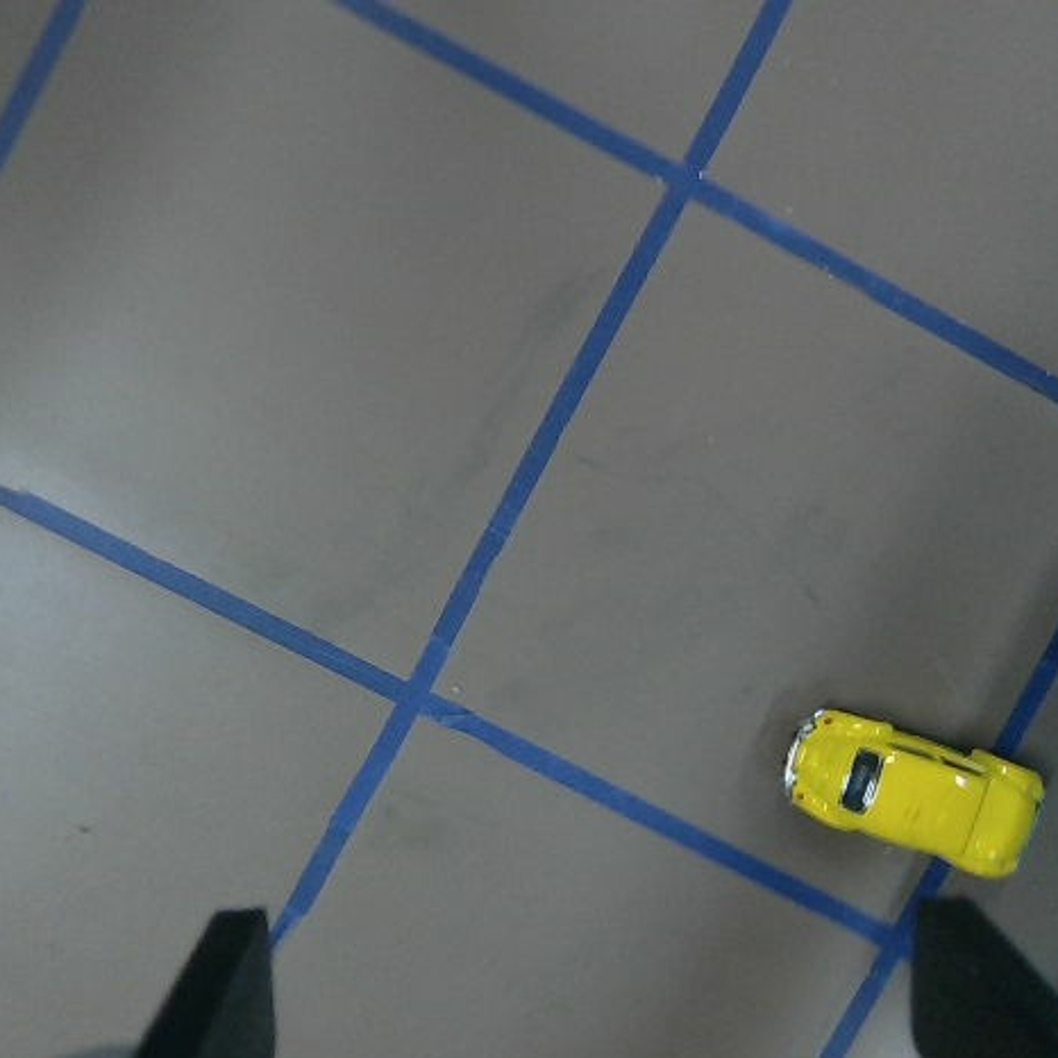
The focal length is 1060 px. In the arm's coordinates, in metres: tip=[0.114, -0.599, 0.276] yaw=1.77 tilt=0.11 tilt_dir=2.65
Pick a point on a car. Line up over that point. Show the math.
Car: at (868, 777)
Going straight down, the gripper lands at: (490, 670)
Offset right in the picture ≈ 0.147 m
Offset up in the picture ≈ -0.044 m
Picture right, in the arm's axes = (cos(yaw), sin(yaw)) = (cos(1.77), sin(1.77)) = (-0.198, 0.980)
Picture up, in the arm's axes = (-sin(yaw), cos(yaw)) = (-0.980, -0.198)
Move = offset right * picture right + offset up * picture up = 0.147 * (-0.198, 0.980) + (-0.044) * (-0.980, -0.198) = (0.014, 0.153) m
New position = tip + move = (0.114, -0.599) + (0.014, 0.153) = (0.128, -0.446) m
Distance to move = sqrt(0.014^2 + 0.153^2) = 0.154 m
Lined up before the move (within 0.02 m)? 0.154 >= 0.02, so no
